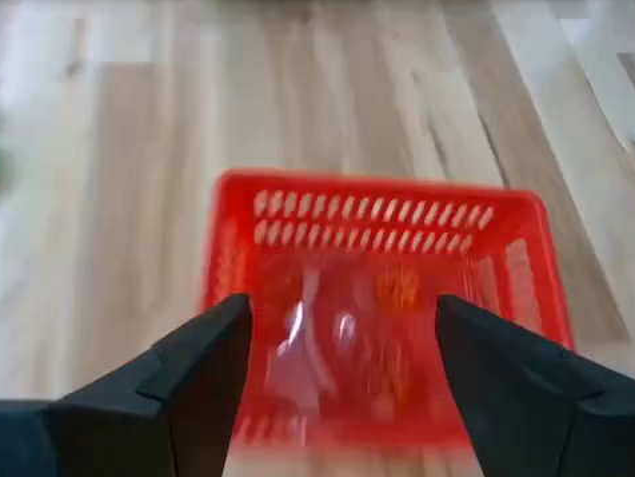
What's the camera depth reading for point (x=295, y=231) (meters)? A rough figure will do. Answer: 0.23 m
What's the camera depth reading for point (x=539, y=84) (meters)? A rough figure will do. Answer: 0.32 m
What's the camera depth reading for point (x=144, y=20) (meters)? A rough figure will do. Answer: 0.31 m
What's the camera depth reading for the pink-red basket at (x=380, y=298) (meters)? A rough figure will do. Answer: 0.23 m
